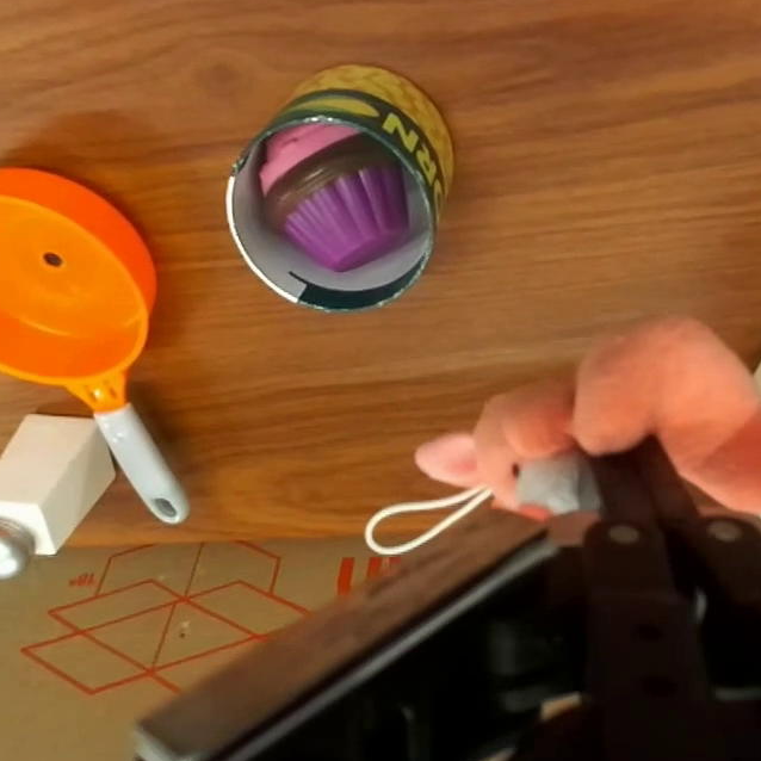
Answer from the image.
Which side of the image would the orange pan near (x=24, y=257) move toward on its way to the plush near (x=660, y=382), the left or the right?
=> Right
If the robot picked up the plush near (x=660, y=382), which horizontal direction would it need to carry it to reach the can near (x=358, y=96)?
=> Left
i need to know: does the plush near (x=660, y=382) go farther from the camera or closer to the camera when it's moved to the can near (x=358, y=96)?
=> Farther
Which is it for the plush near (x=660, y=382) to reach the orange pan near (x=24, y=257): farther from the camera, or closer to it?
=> Farther
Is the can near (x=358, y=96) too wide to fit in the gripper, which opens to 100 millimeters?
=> No
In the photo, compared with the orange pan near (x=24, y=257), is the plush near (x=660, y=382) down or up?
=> Down
